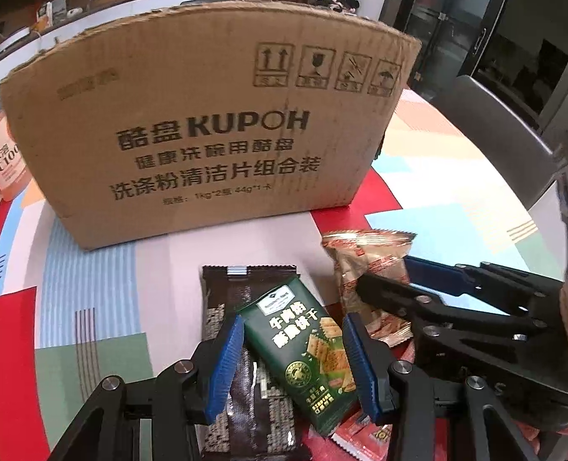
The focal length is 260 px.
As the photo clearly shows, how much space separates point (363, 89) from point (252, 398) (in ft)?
0.58

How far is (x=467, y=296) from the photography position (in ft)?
0.60

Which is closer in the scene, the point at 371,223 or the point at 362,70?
the point at 362,70

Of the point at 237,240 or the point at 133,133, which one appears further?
the point at 237,240

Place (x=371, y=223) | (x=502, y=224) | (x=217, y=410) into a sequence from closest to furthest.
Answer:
(x=217, y=410) < (x=371, y=223) < (x=502, y=224)

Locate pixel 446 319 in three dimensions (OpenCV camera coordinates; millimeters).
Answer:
(66, 35, 85)

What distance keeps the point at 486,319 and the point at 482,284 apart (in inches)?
2.40

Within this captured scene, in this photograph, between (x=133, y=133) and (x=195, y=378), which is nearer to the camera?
(x=195, y=378)

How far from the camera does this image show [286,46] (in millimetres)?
95

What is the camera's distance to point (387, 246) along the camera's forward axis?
15.3 centimetres

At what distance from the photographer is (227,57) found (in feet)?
0.31

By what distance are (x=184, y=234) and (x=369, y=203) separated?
163 mm

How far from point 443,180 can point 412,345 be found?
23.1 cm

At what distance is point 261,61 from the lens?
0.10 meters

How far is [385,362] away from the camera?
2.93 inches

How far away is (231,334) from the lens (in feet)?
0.31

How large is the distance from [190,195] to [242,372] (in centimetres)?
11.0

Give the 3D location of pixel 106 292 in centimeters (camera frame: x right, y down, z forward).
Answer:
(-12.9, 4.2, 15.0)

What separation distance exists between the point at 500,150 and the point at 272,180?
0.57 m

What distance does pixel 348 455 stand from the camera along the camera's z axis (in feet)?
0.35

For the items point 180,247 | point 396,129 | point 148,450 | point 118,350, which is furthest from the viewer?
point 396,129

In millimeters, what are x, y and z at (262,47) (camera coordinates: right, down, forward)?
(-10, -82, 93)

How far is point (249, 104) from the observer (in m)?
0.12
